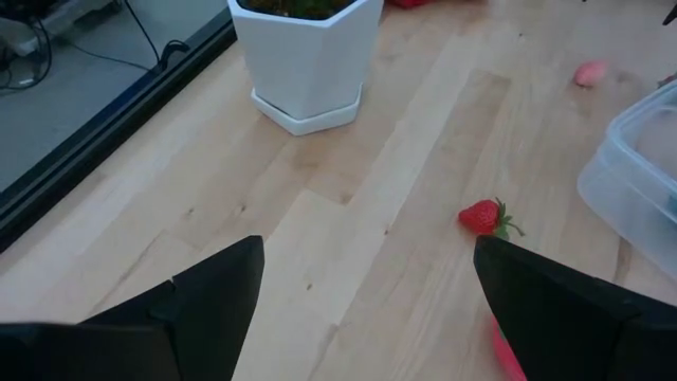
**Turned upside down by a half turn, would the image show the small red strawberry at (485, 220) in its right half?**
No.

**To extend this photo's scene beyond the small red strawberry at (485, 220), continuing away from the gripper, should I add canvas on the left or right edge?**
Right.

